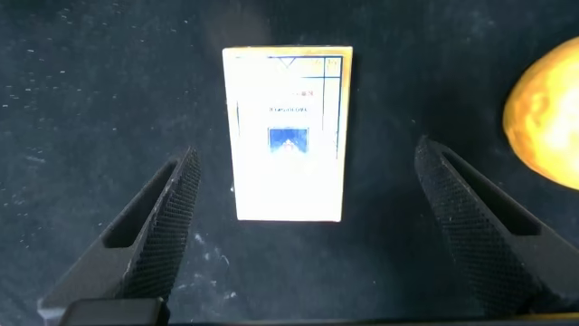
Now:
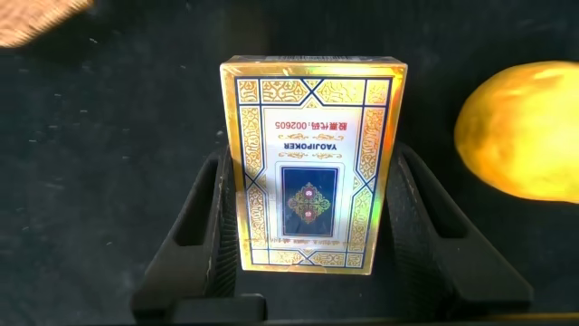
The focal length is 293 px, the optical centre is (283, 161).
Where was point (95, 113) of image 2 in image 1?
[78, 74]
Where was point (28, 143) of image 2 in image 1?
[0, 107]
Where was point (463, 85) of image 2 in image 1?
[518, 55]
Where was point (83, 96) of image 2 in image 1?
[63, 53]
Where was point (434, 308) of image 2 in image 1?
on the gripper
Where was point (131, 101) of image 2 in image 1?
[121, 61]
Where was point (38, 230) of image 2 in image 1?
[19, 206]
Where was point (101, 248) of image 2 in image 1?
[91, 228]
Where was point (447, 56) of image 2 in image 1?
[504, 18]
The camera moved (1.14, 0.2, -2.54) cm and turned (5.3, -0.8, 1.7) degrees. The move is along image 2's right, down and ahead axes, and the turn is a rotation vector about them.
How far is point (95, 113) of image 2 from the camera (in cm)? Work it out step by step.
In image 1: (78, 74)
Lens distortion: small
Corrected for the turn = (78, 74) rotated by (-5.3, 0.8, -1.7) degrees = (86, 109)
Disparity in x = 86 - 95 = -9 px, too small to triangulate
Estimated depth ≈ 19.5 cm
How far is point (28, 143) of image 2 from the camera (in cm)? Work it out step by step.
In image 1: (0, 107)
Lens distortion: small
Corrected for the turn = (0, 107) rotated by (-5.3, 0.8, -1.7) degrees = (10, 143)
Disparity in x = 10 - 28 = -18 px
Pixels from centre = 10 - 283 = -273 px
Depth = (focal length * move right - pixels from centre * move ahead) / disparity = (293 * 1.14 - (-273) * (-2.54)) / (-18) = (334.02 - 693.42) / (-18) = -359.4 / (-18) = 20.0 cm
